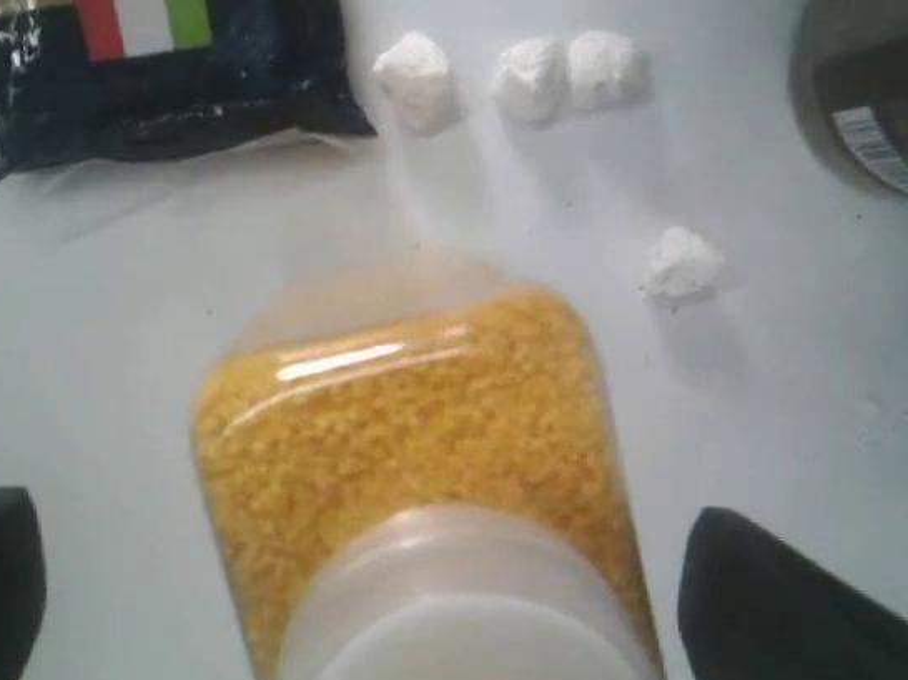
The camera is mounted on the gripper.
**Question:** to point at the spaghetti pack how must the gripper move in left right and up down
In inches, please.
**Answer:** Left 2.0 inches, up 2.6 inches.

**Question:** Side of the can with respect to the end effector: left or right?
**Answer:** Right.

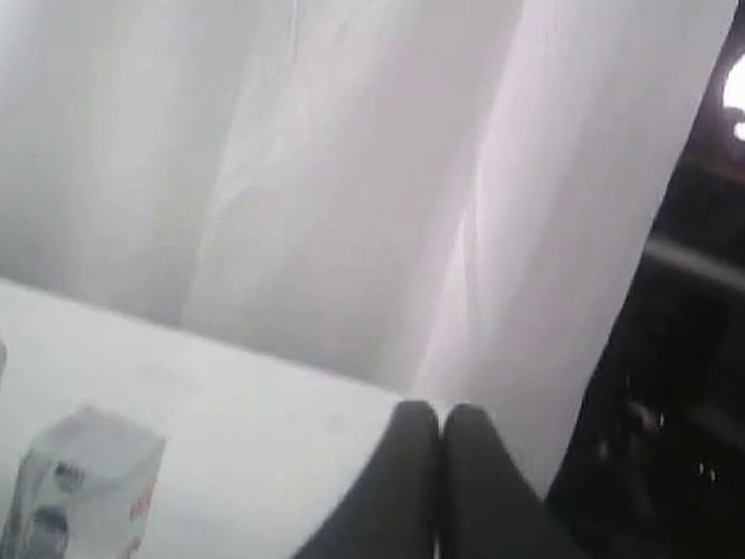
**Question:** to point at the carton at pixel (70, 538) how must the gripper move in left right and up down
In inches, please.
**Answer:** Left 6.0 inches, down 6.4 inches.

